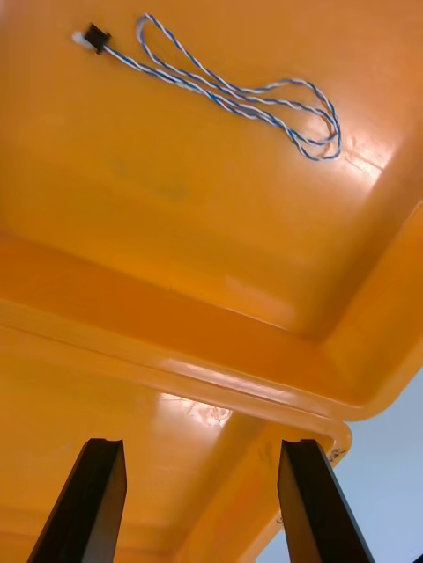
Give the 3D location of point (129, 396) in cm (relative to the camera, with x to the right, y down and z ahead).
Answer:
(-6.1, 9.5, 28.6)

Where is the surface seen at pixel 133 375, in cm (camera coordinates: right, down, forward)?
(-4.0, 5.4, 19.8)

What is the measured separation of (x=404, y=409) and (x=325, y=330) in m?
0.14

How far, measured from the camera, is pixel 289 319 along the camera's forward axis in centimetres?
27.3

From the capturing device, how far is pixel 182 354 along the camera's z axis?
19.9 centimetres

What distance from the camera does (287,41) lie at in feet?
0.62

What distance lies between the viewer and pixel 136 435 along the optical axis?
0.31m

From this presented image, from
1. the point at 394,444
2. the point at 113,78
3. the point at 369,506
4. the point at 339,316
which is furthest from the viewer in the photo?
the point at 369,506

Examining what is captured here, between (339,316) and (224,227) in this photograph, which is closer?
(224,227)

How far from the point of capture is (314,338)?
284mm

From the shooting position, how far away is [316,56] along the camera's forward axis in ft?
0.64

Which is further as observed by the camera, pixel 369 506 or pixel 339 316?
pixel 369 506

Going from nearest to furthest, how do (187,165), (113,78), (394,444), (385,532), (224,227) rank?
1. (113,78)
2. (187,165)
3. (224,227)
4. (394,444)
5. (385,532)

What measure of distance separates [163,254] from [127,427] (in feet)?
0.54

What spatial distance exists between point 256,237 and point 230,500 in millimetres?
254

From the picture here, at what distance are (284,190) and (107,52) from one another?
12.9 cm

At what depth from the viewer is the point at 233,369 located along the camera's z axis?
21.0cm

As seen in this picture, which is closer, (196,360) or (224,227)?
(196,360)

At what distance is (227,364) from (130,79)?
0.17m

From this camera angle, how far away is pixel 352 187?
9.13 inches

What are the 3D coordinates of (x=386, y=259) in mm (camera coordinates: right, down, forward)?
(134, -16, 254)

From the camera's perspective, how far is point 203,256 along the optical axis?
0.24 m

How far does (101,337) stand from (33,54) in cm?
15.2
